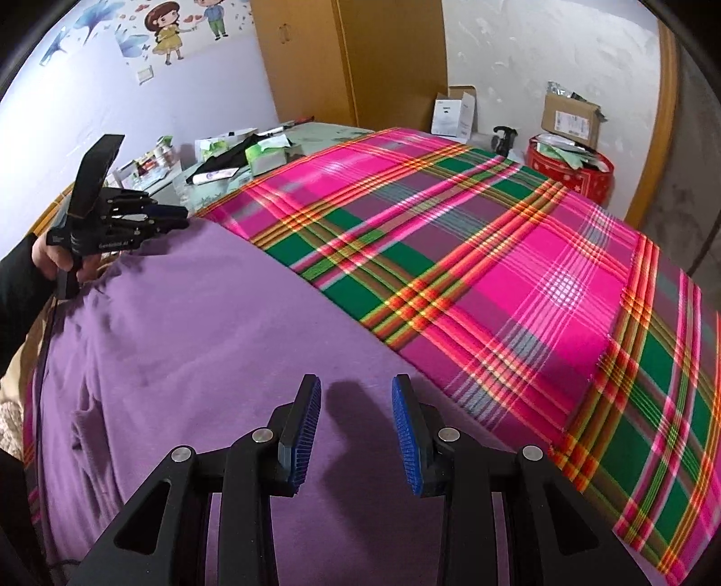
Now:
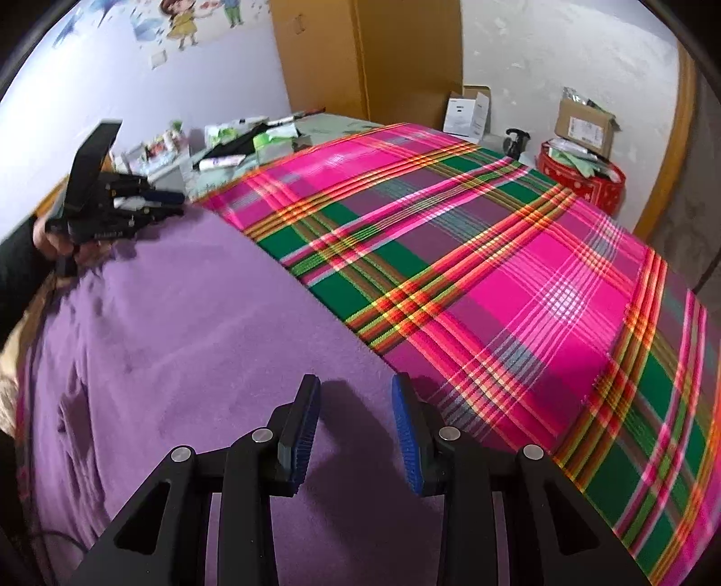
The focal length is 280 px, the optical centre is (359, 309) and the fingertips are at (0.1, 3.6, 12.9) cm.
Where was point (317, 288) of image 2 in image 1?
[329, 291]
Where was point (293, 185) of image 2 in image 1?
[294, 193]
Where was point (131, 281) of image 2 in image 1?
[139, 295]
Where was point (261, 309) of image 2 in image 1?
[274, 315]
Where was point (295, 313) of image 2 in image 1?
[310, 315]
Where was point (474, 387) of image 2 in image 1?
[488, 373]
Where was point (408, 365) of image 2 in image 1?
[423, 358]
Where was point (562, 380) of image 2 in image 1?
[568, 361]
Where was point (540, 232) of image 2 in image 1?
[536, 226]
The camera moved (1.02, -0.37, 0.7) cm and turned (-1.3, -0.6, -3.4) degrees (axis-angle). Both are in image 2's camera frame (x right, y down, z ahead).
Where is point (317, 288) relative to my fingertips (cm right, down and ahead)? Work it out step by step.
Same point in image 1: (329, 291)
Lens distortion: too large to triangulate
Depth by eye ≈ 17.6 cm
Right of the camera = (x - centre x) * depth / focal length = (317 - 359) * 17.6 / 280 = -2.6 cm
Down from the camera = (y - centre y) * depth / focal length = (288 - 309) * 17.6 / 280 = -1.3 cm
From the fingertips = (right, down, depth) - fingertips = (-2.6, -1.3, 17.6) - (0.1, 3.6, 12.9) = (-2.7, -4.9, 4.7) cm
Between the fingers? no
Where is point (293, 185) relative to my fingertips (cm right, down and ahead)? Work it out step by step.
Same point in image 1: (294, 193)
Lens distortion: too large to triangulate
Depth by eye ≈ 27.0 cm
Right of the camera ≈ -7.1 cm
Down from the camera ≈ -13.2 cm
From the fingertips = (right, down, depth) - fingertips = (-7.1, -13.2, 27.0) - (0.1, 3.6, 12.9) = (-7.2, -16.8, 14.1) cm
Between the fingers? no
